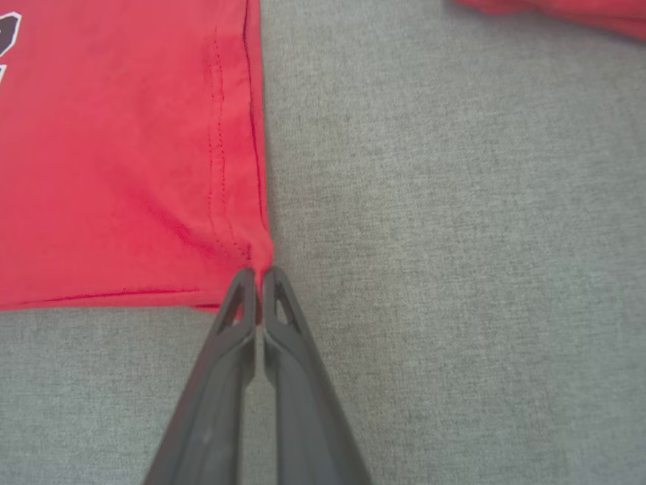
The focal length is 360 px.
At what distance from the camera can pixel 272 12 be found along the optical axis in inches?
7.79

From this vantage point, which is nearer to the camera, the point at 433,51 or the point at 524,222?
the point at 524,222

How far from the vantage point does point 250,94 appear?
6.78 inches

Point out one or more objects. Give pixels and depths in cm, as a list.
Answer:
- garment (59, 218): 15.6 cm

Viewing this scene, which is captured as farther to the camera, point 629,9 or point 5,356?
point 629,9

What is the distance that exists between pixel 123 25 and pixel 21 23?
67 mm

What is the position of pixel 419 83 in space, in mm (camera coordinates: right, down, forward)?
(43, -73, 179)

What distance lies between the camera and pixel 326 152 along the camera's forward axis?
16.6 centimetres

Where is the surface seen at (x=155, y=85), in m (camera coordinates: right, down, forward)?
(-0.084, -0.079, 0.176)

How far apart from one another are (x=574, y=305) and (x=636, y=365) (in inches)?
1.16

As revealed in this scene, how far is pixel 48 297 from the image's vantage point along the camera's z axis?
0.14 m

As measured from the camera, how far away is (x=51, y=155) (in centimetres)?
16.5

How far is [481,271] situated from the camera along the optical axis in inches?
5.88

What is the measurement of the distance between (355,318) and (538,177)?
96 mm

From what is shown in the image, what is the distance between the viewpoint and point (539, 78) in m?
0.18

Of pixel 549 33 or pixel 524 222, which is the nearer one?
pixel 524 222

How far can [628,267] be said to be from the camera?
0.497 ft

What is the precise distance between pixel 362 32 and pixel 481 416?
0.18 m
